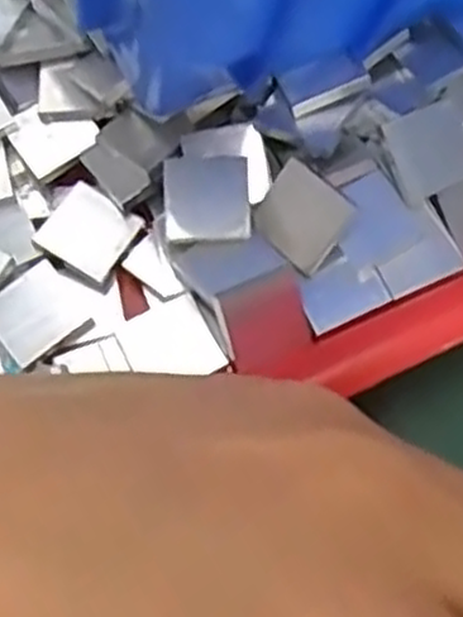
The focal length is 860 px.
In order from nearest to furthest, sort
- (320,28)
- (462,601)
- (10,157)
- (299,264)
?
(462,601)
(320,28)
(299,264)
(10,157)

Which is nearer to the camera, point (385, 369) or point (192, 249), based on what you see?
point (385, 369)

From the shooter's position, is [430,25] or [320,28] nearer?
[320,28]

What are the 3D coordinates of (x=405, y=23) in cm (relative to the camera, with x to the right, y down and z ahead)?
(4.3, -7.1, 20.5)

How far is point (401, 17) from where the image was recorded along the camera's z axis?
197 mm

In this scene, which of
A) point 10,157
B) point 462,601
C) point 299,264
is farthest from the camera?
point 10,157

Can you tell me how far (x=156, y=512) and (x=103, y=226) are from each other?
0.132 m

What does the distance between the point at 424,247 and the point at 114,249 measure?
0.255 ft

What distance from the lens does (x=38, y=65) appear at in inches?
9.08

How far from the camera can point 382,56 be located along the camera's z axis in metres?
0.211

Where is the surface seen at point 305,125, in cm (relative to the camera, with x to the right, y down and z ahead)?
(1.8, -4.5, 20.8)

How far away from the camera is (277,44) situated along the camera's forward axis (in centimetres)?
17.4

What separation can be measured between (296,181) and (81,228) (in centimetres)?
5.8

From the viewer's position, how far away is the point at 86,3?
181 millimetres

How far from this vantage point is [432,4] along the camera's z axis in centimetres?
20.2

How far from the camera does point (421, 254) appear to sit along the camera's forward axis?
0.209 metres

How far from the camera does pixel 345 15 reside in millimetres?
176

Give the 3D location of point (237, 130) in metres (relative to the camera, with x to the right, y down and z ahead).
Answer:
(0.001, -0.045, 0.213)

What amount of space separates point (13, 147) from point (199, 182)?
0.054 meters

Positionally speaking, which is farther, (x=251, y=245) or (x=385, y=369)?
(x=251, y=245)

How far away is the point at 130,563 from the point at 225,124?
14.0 cm

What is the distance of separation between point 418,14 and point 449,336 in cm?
8.0

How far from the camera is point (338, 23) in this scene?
0.177m
